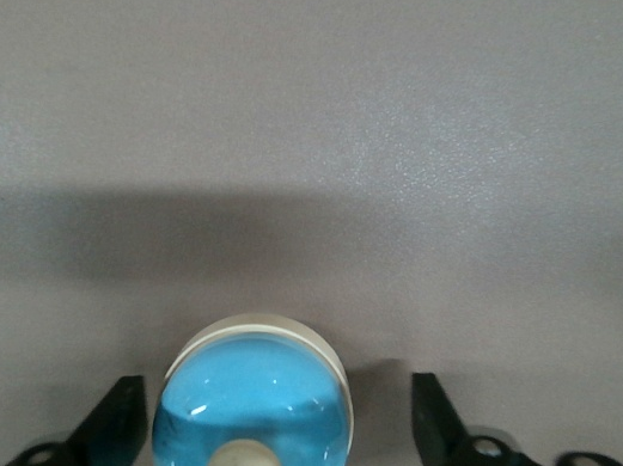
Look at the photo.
Give the depth of pixel (x=465, y=161) relative to the camera.
[1] 154 millimetres [2] 303 millimetres
[1]
At what distance from the camera does pixel (x=422, y=196) appear?
[1] 276 millimetres [2] 154 millimetres
[2]
Give me the depth of pixel (x=144, y=122).
[1] 150 millimetres [2] 106 millimetres [3] 52 millimetres [4] 74 millimetres
[1]
Quick sanity check: pixel (x=254, y=251) more than 300 millimetres out from the camera?
[1] Yes [2] No
[2]
pixel (x=496, y=294) further than 100 millimetres from cam
[1] Yes [2] No
[1]
How far back from the lens is pixel (x=531, y=362)?
[1] 234 millimetres [2] 160 millimetres
[2]
Find the distance between pixel (x=384, y=390) and the camera.
[1] 160 millimetres [2] 82 millimetres
[1]
Please give distance of pixel (x=465, y=161) from pixel (x=144, y=122).
[1] 629 millimetres [2] 107 millimetres [3] 193 millimetres [4] 349 millimetres
[2]
